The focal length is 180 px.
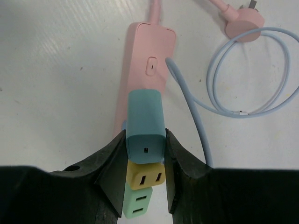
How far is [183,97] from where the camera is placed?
0.789 ft

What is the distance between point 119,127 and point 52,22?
0.436 feet

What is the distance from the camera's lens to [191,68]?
0.227 metres

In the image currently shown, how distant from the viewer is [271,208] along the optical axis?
0.101 ft

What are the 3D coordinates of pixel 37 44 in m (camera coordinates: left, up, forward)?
(0.114, 0.066, 0.179)

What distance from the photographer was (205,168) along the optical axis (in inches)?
2.82

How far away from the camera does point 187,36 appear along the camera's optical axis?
210 mm

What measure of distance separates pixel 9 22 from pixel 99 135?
0.146m

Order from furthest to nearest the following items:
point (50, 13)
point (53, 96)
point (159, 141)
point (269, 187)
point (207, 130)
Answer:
point (207, 130) → point (53, 96) → point (50, 13) → point (159, 141) → point (269, 187)

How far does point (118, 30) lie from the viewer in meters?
0.191

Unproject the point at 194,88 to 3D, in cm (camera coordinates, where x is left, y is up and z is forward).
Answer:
(-5.3, 2.9, 23.8)

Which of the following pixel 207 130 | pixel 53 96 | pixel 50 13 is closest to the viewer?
pixel 50 13

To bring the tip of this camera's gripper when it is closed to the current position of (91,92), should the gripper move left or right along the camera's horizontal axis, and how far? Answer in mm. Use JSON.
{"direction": "left", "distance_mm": 66}

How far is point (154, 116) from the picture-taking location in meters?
0.126

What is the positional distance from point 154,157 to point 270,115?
0.274 metres

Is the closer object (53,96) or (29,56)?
(29,56)

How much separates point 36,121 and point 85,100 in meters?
0.061

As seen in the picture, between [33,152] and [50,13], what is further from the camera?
[33,152]

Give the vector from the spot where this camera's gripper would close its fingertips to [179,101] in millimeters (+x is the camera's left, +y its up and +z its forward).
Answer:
(-40, 32, 92)

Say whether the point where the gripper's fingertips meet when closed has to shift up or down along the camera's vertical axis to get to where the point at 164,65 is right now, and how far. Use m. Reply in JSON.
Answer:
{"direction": "up", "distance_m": 0.067}

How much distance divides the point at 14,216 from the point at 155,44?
0.575 ft

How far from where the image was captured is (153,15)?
19.2cm

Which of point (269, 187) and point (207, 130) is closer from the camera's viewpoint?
point (269, 187)

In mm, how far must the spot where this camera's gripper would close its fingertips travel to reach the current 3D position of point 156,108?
28

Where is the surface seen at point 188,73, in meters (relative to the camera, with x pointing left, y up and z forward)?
(-0.043, 0.047, 0.228)

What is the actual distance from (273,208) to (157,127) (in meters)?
0.091

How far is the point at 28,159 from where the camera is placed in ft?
0.736
